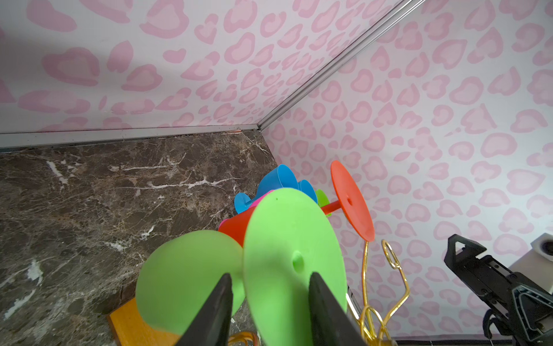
Operator: Tell me how far it is between the spot at (467, 198) and the spot at (61, 37).
[A] 98.1 centimetres [B] 52.5 centimetres
Robot: [A] 98.1 centimetres
Operator: Tell me how far it is between the spot at (394, 187) and the spot at (382, 129).
[A] 9.4 centimetres [B] 20.0 centimetres
Robot: [B] 20.0 centimetres
Operator: Tell me how far it is between the spot at (261, 77) and the spot at (227, 134).
[A] 20.4 centimetres [B] 14.4 centimetres [C] 7.1 centimetres [D] 10.1 centimetres
Robot: [A] 20.4 centimetres
Operator: Is the separation between the spot at (394, 187) and the camera under 40 centimetres?
[A] Yes [B] No
Robot: [B] No
Operator: From where this photo was taken, how far away is the spot at (61, 37)?
[A] 22.1 centimetres [B] 42.8 centimetres
Robot: [A] 22.1 centimetres
Operator: depth from camera for the spot at (467, 198)
[A] 61.5 centimetres [B] 189.1 centimetres [C] 107.9 centimetres
Robot: [A] 61.5 centimetres
